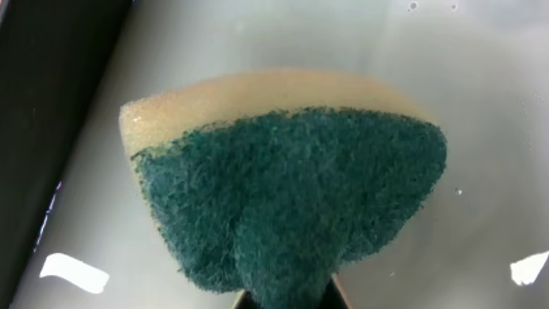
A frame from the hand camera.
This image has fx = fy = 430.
estimated depth of the spot at (359, 47) ... 115 mm
the spot at (436, 217) depth (from camera) ... 125 mm
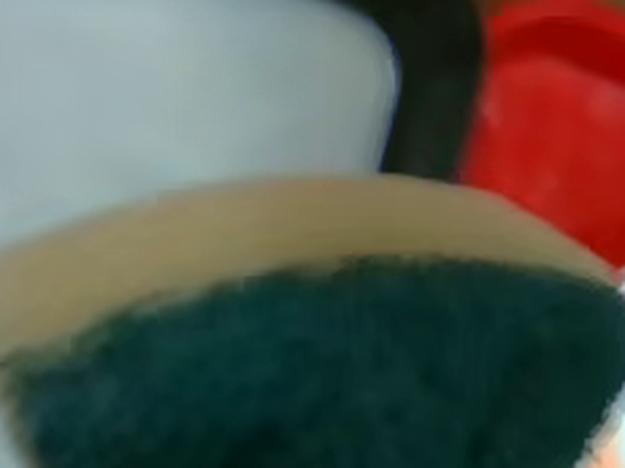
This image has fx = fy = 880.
estimated depth of the spot at (63, 109) ... 227 mm
the spot at (28, 133) depth (from camera) ... 224 mm
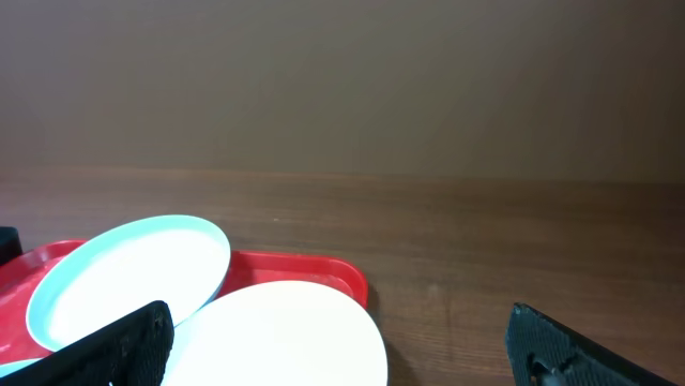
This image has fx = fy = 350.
estimated depth of the spot at (18, 247) ... 399 mm
the spot at (316, 221) depth (from camera) ... 485 mm
